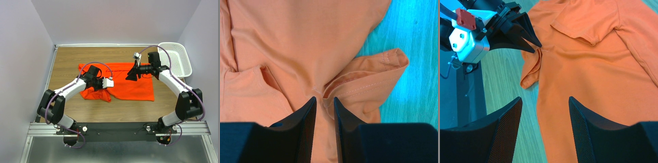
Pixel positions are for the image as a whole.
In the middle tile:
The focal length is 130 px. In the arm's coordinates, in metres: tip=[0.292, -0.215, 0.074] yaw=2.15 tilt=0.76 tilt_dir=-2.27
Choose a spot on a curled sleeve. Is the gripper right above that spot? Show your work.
Curled sleeve: pixel (373, 78)
Where the gripper would land: (326, 96)
Gap right in the picture: about 0.053 m
Gap up in the picture: about 0.020 m
Picture right, in the arm's axes = (cos(yaw), sin(yaw)) = (cos(2.15), sin(2.15)) = (-0.547, 0.837)
Picture up, in the arm's axes = (-sin(yaw), cos(yaw)) = (-0.837, -0.547)
Move = gap right * picture right + gap up * picture up = 0.053 * (-0.547, 0.837) + 0.020 * (-0.837, -0.547) = (-0.046, 0.033) m
New position = tip + move = (0.292, -0.215) + (-0.046, 0.033) = (0.246, -0.182) m
Length of the move = sqrt((-0.046)^2 + 0.033^2) = 0.057 m
Lined up (within 0.02 m)? 0.057 >= 0.02, so no
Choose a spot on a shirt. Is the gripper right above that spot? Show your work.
Shirt: pixel (305, 40)
Where the gripper would land: (326, 96)
Gap right in the picture: about -0.047 m
Gap up in the picture: about 0.071 m
Picture right, in the arm's axes = (cos(yaw), sin(yaw)) = (cos(2.15), sin(2.15)) = (-0.547, 0.837)
Picture up, in the arm's axes = (-sin(yaw), cos(yaw)) = (-0.837, -0.547)
Move = gap right * picture right + gap up * picture up = -0.047 * (-0.547, 0.837) + 0.071 * (-0.837, -0.547) = (-0.034, -0.078) m
New position = tip + move = (0.292, -0.215) + (-0.034, -0.078) = (0.258, -0.293) m
Length of the move = sqrt((-0.034)^2 + (-0.078)^2) = 0.085 m
Lined up (within 0.02 m)? 0.085 >= 0.02, so no
